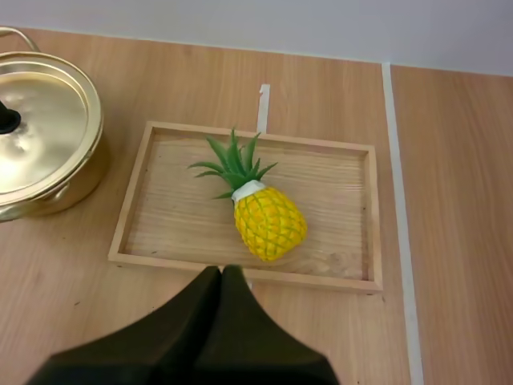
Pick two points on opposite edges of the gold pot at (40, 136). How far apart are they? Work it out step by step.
Actual span ~ 15.9 cm
Edge pixels: (55, 57), (55, 212)
Span in pixels = 212 - 57 = 155 px
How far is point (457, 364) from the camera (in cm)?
29.0
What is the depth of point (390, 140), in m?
0.38
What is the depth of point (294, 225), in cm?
27.2
